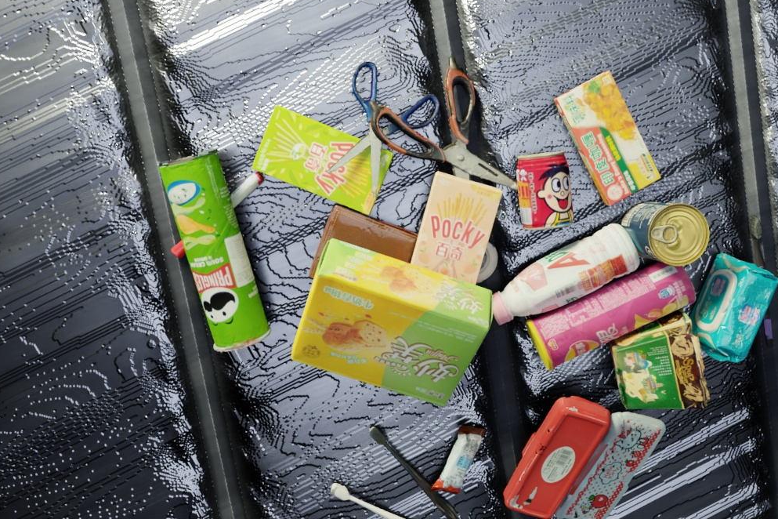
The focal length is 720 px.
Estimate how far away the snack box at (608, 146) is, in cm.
93.0
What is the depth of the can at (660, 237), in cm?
90.9
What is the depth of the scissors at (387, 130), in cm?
89.0
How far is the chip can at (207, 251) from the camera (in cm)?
86.2
